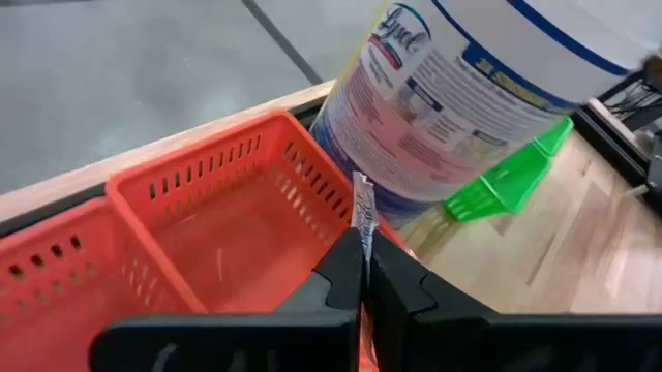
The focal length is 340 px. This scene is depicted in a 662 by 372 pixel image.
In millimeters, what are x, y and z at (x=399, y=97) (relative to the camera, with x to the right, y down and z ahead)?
(31, -43, 157)

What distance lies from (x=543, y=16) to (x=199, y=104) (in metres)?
1.31

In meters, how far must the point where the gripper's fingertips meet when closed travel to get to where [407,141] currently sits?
0.08

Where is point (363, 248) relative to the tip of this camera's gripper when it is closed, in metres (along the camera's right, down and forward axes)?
(-0.002, -0.003, -0.020)

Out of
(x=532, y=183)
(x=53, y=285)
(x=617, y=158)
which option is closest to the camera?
(x=53, y=285)

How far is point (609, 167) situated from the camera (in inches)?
21.14

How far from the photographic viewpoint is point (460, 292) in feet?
0.22

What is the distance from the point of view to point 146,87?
3.923 feet

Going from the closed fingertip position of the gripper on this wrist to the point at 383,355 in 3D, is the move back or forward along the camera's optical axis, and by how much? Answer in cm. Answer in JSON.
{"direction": "back", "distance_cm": 3.0}

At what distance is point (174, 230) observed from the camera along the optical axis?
20.4cm

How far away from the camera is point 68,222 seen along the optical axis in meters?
0.14

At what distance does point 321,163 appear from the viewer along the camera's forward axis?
0.21 metres

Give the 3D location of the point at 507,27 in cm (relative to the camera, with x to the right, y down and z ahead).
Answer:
(6.2, -5.8, 11.8)

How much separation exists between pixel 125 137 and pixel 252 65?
0.64 m

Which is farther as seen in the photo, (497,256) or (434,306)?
(497,256)

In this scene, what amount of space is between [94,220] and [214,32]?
156.0 centimetres

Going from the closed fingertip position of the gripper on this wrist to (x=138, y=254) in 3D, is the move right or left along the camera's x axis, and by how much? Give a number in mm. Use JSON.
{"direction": "left", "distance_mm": 99}

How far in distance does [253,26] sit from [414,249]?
1636 mm

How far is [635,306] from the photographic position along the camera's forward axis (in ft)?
1.23

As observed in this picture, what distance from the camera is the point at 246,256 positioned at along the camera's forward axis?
0.703 ft

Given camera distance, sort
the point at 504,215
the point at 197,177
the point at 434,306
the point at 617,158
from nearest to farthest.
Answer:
the point at 434,306 → the point at 197,177 → the point at 504,215 → the point at 617,158

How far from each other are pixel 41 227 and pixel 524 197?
31.5cm

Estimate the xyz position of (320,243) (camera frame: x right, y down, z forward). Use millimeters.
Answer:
(-9, 39, 242)

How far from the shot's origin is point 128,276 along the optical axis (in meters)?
0.18

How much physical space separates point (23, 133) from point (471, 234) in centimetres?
122.4

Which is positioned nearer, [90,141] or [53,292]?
[53,292]

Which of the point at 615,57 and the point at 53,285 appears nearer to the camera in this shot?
the point at 615,57
